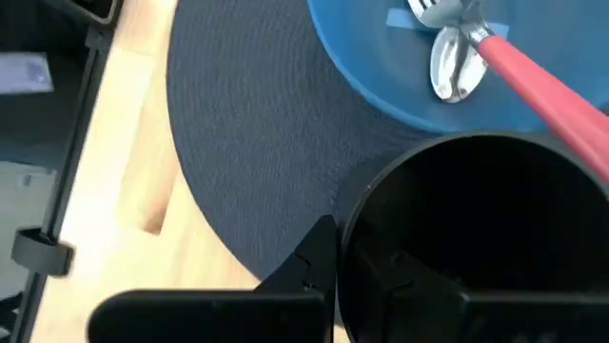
[INFO] depth reading for the surface at x=78, y=123: 258 millimetres.
[INFO] more distant: the surface at x=580, y=277 or the surface at x=191, y=170: The surface at x=191, y=170.
[INFO] the surface at x=78, y=174 z distance from camera: 256 millimetres.
[INFO] the surface at x=580, y=147 vs the surface at x=194, y=246 nearer camera: The surface at x=580, y=147.
[INFO] distance between the surface at x=109, y=21 and the surface at x=194, y=246: 191 millimetres.
